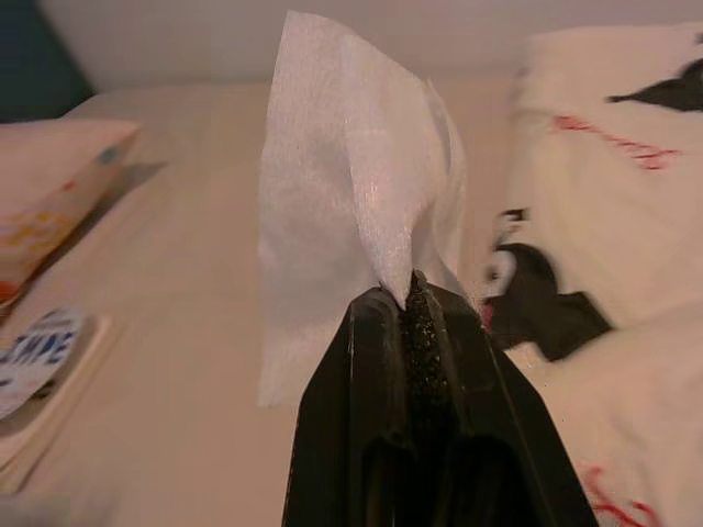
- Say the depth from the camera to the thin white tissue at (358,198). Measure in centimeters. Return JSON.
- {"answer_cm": 9.7}
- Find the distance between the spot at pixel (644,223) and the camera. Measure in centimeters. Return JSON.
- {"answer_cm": 42.7}
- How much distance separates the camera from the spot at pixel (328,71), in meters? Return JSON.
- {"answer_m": 0.110}
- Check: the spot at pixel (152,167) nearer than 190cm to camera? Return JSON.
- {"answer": true}
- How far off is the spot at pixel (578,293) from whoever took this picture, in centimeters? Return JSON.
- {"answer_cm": 38.7}
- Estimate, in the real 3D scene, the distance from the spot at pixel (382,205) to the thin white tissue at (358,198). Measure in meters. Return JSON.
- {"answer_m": 0.006}
